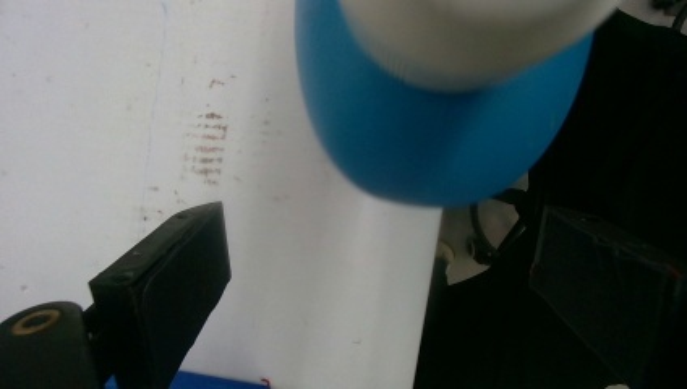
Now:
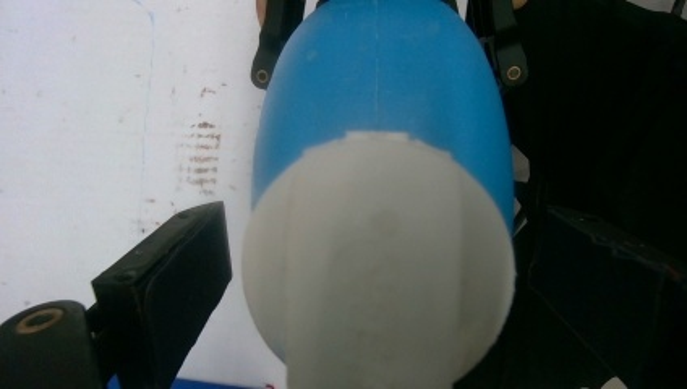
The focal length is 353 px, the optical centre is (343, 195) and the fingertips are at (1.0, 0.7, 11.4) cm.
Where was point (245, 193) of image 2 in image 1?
[249, 184]
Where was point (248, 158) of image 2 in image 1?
[254, 149]
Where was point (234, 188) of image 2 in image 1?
[238, 179]
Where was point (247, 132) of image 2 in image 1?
[253, 124]
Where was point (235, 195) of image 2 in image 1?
[240, 186]
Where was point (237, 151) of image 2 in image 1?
[243, 143]
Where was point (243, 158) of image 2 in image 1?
[249, 149]
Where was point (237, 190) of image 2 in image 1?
[241, 181]
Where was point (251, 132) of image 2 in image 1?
[259, 122]
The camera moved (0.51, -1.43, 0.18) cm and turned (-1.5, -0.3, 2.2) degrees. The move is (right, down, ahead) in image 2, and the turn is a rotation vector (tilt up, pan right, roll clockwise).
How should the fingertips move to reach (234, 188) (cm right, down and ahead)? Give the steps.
In image 1: (238, 179)
Lens distortion: small
Corrected for the turn = (238, 179) rotated by (1.5, 0.3, -2.2) degrees = (239, 174)
Disparity in y = 174 - 188 = -14 px
Pixels from centre = 174 - 195 = -21 px
Depth = (focal length × move down - pixels from centre × move ahead) / disparity = (353 × (-1.43) - (-21) × 0.18) / (-14) = (-504.79 - (-3.78)) / (-14) = -501.01 / (-14) = 35.8 cm
Right of the camera ≈ -11.2 cm
Down from the camera ≈ -0.6 cm
Offset = (right, down, depth) - fingertips = (-11.2, -0.6, 35.8) - (1.0, 0.7, 11.4) = (-12.2, -1.3, 24.4) cm
Is that point where the fingertips would close? no
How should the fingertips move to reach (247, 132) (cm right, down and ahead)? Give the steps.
In image 1: (253, 124)
Lens distortion: small
Corrected for the turn = (253, 124) rotated by (1.5, 0.3, -2.2) degrees = (252, 118)
Disparity in y = 118 - 132 = -14 px
Pixels from centre = 118 - 195 = -77 px
Depth = (focal length × move down - pixels from centre × move ahead) / disparity = (353 × (-1.43) - (-77) × 0.18) / (-14) = (-504.79 - (-13.86)) / (-14) = -490.93 / (-14) = 35.1 cm
Right of the camera ≈ -9.7 cm
Down from the camera ≈ -6.3 cm
Offset = (right, down, depth) - fingertips = (-9.7, -6.3, 35.1) - (1.0, 0.7, 11.4) = (-10.7, -7.0, 23.7) cm
Is that point where the fingertips would close? no
